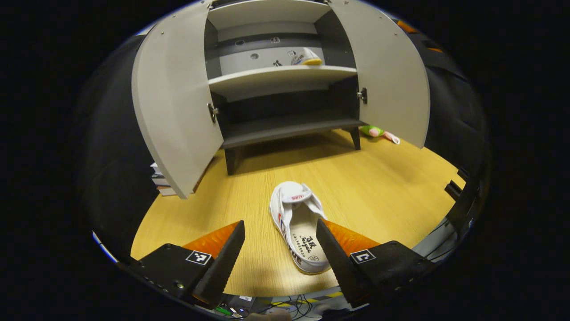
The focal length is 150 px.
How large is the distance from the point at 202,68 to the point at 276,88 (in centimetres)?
36.8

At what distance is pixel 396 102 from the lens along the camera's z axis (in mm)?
236

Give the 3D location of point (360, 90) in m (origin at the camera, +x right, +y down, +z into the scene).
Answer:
(0.244, -0.261, 0.351)

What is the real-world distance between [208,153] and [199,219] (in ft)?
0.618

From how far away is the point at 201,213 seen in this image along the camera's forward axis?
0.298 m

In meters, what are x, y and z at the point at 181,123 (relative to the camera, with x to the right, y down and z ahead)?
(-0.167, -0.072, 0.179)

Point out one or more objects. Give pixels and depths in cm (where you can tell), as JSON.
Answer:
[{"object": "white shoe", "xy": [297, 225]}, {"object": "shoe cabinet", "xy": [276, 80], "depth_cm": 39.7}]

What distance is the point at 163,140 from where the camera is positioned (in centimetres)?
13.5

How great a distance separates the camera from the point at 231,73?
1.590ft

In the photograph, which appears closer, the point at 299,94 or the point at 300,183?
the point at 300,183

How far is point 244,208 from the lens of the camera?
31.1cm

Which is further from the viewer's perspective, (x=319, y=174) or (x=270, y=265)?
(x=319, y=174)

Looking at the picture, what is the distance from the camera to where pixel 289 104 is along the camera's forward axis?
603 mm

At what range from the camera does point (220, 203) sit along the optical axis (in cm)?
33.1

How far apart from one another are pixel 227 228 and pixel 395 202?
13.28 inches

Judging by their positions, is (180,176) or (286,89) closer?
(180,176)

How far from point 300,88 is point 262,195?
1.773 feet

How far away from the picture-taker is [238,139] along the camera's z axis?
37.4 centimetres
